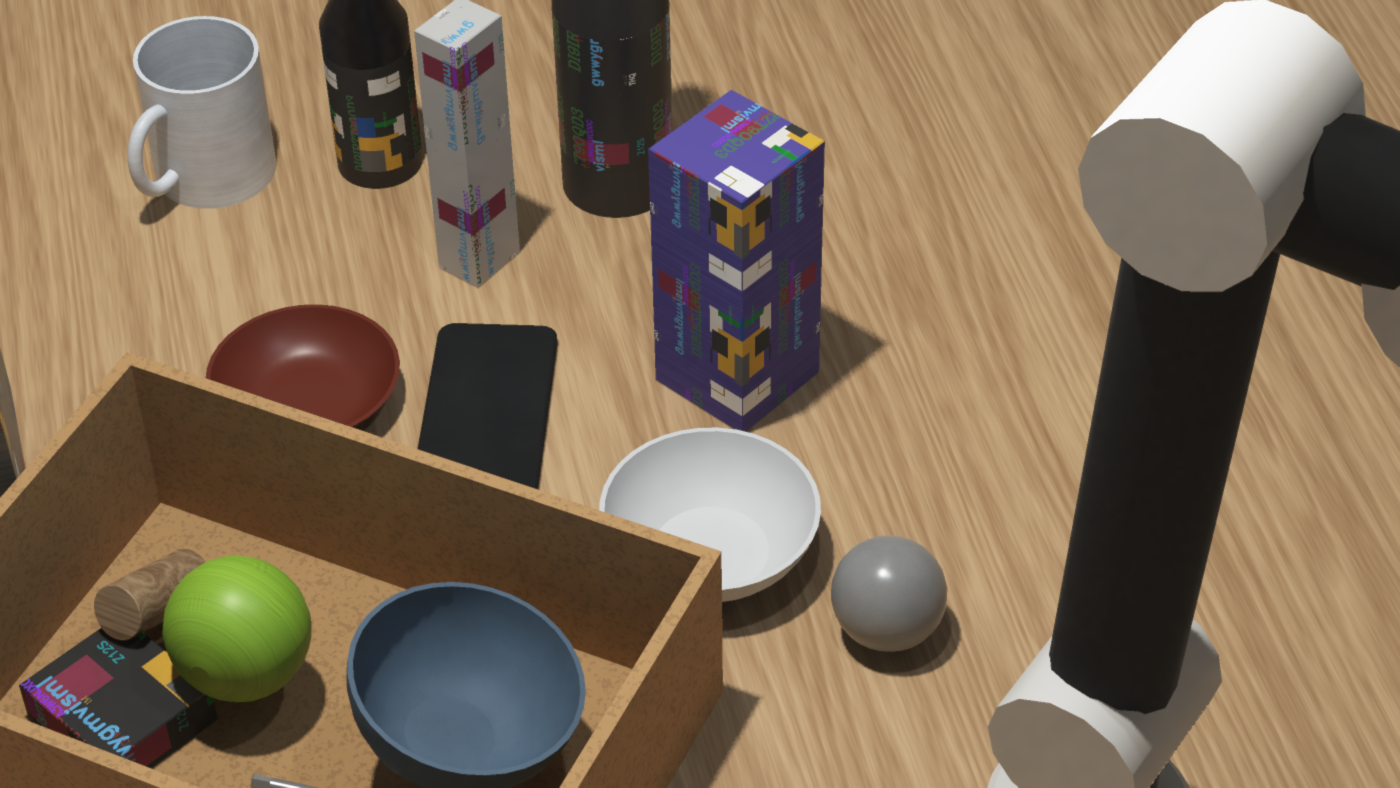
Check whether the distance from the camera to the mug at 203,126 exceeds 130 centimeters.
Yes
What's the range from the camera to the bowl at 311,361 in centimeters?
179 centimeters
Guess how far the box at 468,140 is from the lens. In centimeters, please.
176 centimeters
